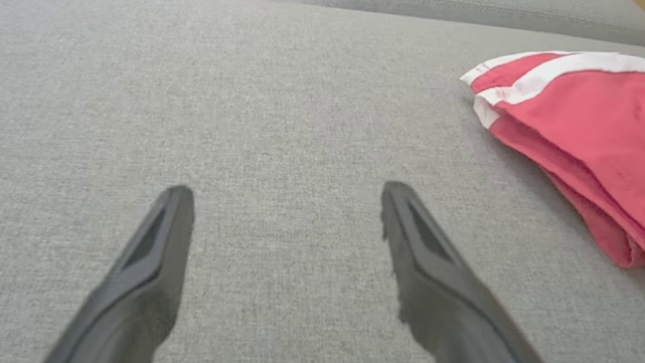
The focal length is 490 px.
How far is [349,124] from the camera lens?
0.293 meters

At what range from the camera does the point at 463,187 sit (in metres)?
0.268

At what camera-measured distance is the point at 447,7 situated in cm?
68.4

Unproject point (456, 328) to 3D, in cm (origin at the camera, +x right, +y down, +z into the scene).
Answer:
(2.0, 2.2, 7.6)

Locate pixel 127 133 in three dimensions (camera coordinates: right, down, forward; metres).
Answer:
(-0.106, -0.026, 0.256)

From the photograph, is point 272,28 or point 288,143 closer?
point 288,143

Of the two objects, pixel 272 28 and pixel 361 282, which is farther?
pixel 272 28

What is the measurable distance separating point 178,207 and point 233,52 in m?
0.268

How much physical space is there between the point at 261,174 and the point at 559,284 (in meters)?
0.150

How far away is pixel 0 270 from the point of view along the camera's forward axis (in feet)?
0.612

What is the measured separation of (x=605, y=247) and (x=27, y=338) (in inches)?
10.34

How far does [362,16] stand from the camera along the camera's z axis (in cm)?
45.2

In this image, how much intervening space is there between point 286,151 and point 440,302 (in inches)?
7.58

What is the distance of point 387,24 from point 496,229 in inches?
10.04

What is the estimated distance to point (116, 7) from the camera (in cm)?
38.5

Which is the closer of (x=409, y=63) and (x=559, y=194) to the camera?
(x=559, y=194)

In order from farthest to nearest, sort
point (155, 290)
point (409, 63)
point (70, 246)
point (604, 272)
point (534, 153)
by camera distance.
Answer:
point (409, 63) > point (534, 153) > point (604, 272) > point (70, 246) > point (155, 290)

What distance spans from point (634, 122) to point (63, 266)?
0.956 feet

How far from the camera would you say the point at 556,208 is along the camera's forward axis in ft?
0.884

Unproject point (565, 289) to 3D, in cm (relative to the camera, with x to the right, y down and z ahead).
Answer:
(11.1, 4.9, 23.2)

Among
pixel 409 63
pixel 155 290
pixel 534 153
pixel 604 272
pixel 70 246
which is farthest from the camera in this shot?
pixel 409 63

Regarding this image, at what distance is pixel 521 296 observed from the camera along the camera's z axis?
22.5cm

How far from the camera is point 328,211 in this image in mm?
238
